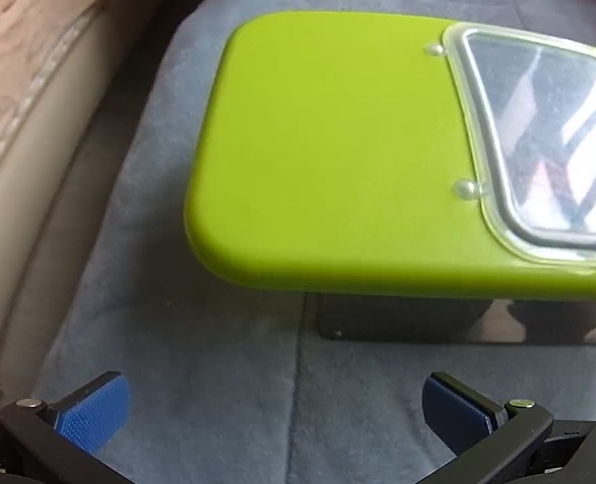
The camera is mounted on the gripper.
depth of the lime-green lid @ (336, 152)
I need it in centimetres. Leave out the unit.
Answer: 25.9
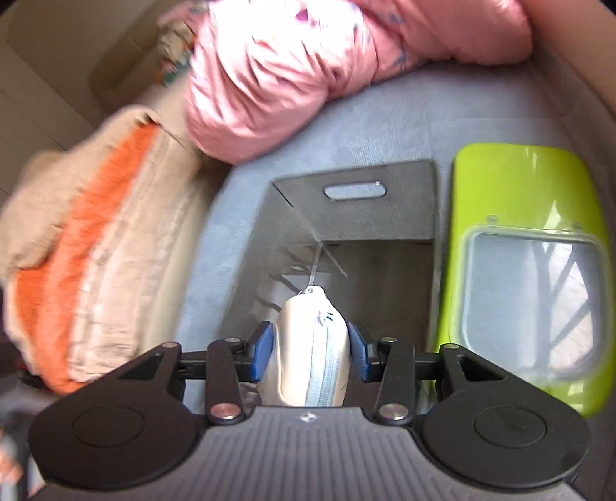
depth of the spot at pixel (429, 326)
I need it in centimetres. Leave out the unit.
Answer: 32.3
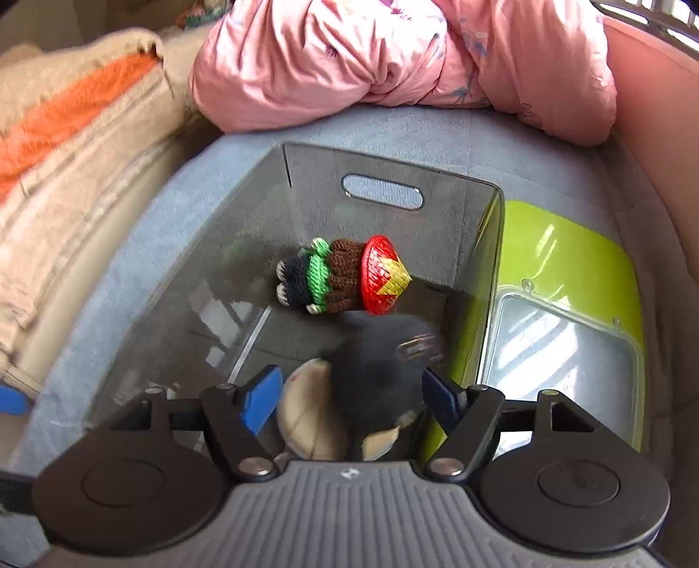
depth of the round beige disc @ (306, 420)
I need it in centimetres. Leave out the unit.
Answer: 24.6
